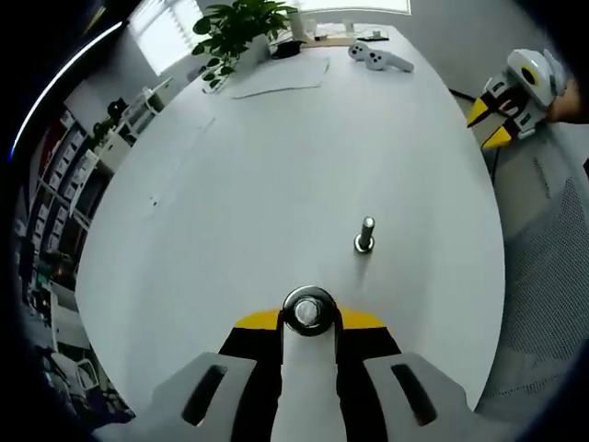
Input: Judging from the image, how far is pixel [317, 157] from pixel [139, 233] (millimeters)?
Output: 379
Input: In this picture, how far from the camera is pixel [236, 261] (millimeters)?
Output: 222
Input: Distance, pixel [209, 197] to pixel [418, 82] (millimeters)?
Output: 526
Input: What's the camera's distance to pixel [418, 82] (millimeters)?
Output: 323
